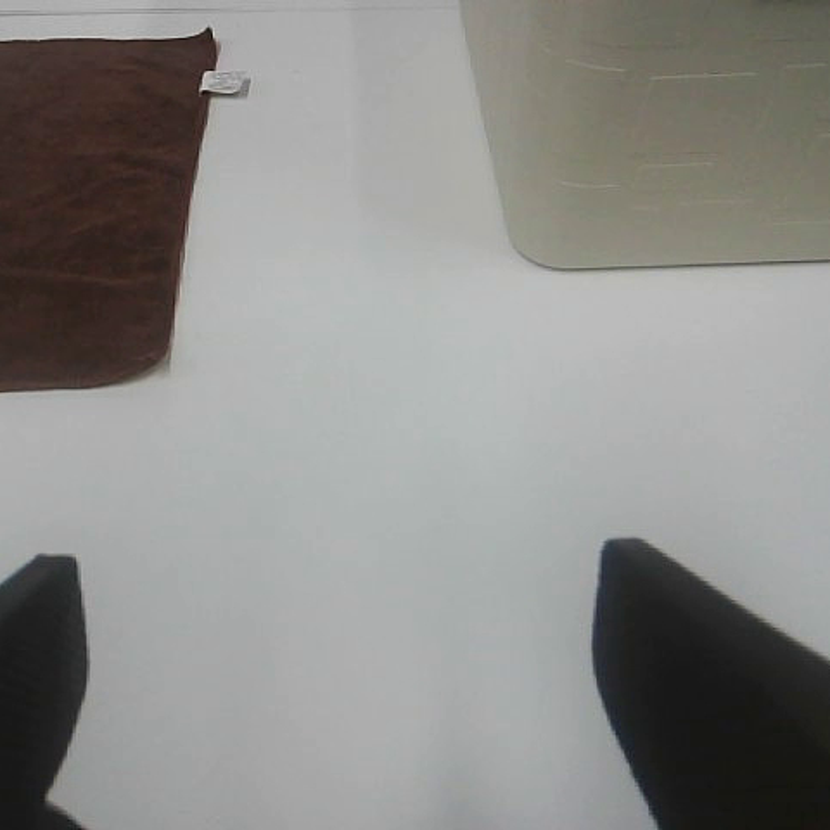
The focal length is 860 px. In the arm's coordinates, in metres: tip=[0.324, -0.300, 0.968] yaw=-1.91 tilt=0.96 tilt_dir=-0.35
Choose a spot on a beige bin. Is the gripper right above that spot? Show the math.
Beige bin: at (678, 139)
Where the gripper would land: below the picture
Offset right in the picture ≈ 0.176 m
Offset up in the picture ≈ 0.288 m
Picture right, in the arm's axes = (cos(yaw), sin(yaw)) = (cos(-1.91), sin(-1.91)) = (-0.333, -0.943)
Picture up, in the arm's axes = (-sin(yaw), cos(yaw)) = (0.943, -0.333)
Move = offset right · picture right + offset up · picture up = 0.176 · (-0.333, -0.943) + 0.288 · (0.943, -0.333) = (0.213, -0.262) m
New position = tip + move = (0.324, -0.300) + (0.213, -0.262) = (0.537, -0.562) m
Distance to move = √(0.213² + (-0.262)²) = 0.338 m
Lined up (within 0.02 m)? 0.338 ≥ 0.02, so no
